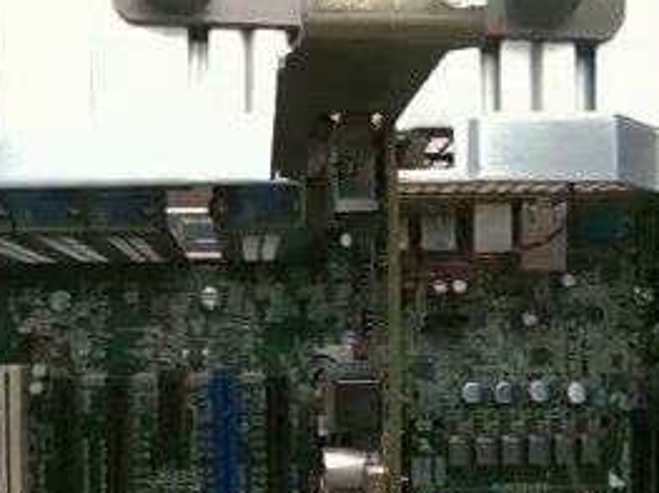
- What's the camera depth reading for the point at 570,274? Round it.
- 0.39 m
- For this image, is the point at 605,223 less than 0.2 m away from the camera?
- nope
- From the camera, how far is the point at 474,319? Round it.
- 0.39 m
- How far would I have to move to get from the point at 570,274 to the point at 8,391 in a straight line? Round it.
- 0.22 m
- Please report the distance between the lens and the point at 276,43. Round it.
- 0.41 m
